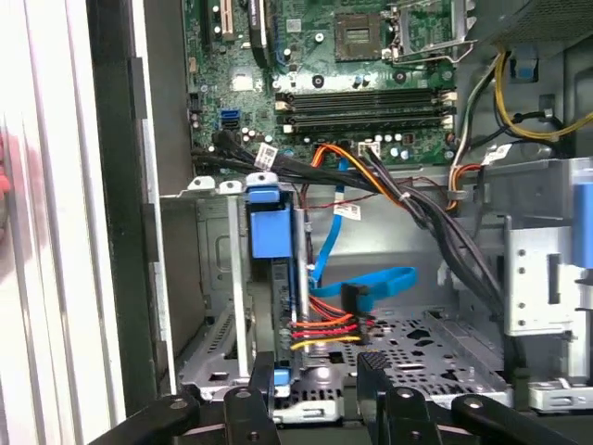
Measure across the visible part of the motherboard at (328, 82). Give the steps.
Real size ≈ 24.5 cm
Opposite edges: (187, 82), (454, 82)
Apparent size = 454 − 187 = 267 px
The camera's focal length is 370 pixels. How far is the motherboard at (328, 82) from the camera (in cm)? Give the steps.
Distance = focal length × real size / apparent size = 370 × 24.5 / 267 = 34.0 cm
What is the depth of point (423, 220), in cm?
28.4
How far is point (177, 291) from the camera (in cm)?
27.8
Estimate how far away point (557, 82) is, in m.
0.343
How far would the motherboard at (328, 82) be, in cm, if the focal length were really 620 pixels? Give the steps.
Distance = focal length × real size / apparent size = 620 × 24.5 / 267 = 56.9 cm
